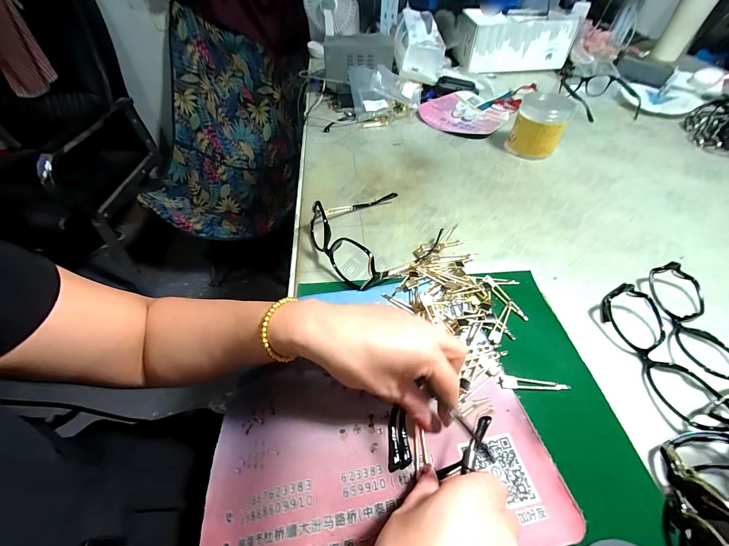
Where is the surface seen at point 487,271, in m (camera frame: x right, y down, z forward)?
(0.156, -0.002, 0.391)

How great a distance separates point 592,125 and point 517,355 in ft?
2.11

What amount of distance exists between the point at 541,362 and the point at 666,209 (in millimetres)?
379

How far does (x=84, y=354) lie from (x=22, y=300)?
0.06 meters

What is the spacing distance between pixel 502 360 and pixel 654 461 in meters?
0.14

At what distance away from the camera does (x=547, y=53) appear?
2.982 ft

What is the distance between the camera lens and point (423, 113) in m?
0.67

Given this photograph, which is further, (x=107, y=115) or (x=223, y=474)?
(x=107, y=115)

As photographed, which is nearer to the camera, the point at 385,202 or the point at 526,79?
the point at 385,202

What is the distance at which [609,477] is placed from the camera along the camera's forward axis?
0.26 metres

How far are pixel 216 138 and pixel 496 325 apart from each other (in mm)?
1266

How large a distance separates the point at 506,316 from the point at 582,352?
0.267ft

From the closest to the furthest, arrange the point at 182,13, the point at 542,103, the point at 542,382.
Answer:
the point at 542,382 < the point at 542,103 < the point at 182,13

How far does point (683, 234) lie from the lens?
439 mm

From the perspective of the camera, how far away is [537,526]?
0.22m

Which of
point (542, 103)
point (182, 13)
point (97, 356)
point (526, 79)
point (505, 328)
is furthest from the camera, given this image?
point (182, 13)

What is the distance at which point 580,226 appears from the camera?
1.477 ft

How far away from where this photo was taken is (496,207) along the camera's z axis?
0.47 metres

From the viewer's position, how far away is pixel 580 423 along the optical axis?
28.1 centimetres

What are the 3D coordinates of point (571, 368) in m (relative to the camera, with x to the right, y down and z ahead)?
(0.209, 0.097, 0.311)

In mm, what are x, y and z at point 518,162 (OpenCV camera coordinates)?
(283, -204, 567)

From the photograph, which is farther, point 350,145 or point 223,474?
point 350,145

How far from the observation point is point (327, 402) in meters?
0.28
